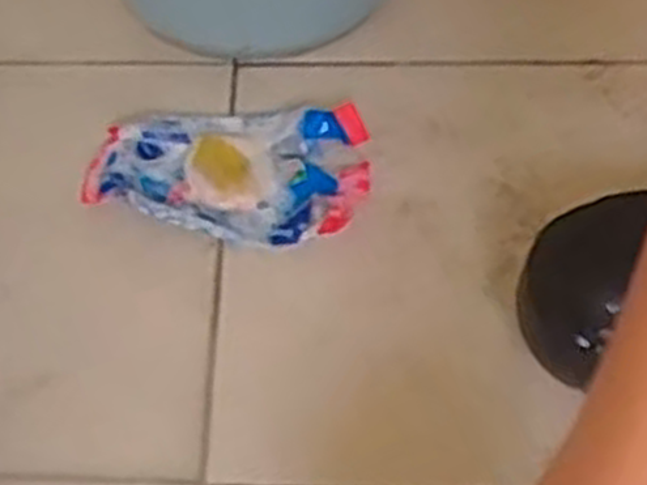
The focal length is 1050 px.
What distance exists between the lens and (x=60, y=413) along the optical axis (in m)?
0.54

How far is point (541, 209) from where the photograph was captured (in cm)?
63.1

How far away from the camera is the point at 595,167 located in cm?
64.6

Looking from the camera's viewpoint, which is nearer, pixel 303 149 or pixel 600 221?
pixel 600 221

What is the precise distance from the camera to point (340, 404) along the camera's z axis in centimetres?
54.2

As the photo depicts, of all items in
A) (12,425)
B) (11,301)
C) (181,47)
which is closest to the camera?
(12,425)

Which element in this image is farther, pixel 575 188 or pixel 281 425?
pixel 575 188

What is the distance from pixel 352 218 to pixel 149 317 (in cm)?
12.7

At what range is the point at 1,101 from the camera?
70.2 cm

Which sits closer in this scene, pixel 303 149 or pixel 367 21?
pixel 303 149

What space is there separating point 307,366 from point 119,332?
0.11m

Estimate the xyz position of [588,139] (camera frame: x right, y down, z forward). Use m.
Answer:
(0.162, -0.064, 0.659)

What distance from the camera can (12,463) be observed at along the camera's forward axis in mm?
519

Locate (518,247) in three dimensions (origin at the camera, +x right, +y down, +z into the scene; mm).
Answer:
(109, 2, 605)

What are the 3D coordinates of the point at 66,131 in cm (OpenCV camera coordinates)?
(-17.3, -7.5, 69.3)

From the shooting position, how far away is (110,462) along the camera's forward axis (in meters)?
0.52

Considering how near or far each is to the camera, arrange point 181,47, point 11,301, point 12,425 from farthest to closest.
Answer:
point 181,47, point 11,301, point 12,425

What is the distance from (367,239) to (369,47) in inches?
6.63

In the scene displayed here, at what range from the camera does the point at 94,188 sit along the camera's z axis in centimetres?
61.5

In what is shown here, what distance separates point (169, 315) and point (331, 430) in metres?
0.12

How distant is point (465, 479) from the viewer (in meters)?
0.52

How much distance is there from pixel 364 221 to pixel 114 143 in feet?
0.54

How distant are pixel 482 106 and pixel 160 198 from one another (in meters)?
0.21
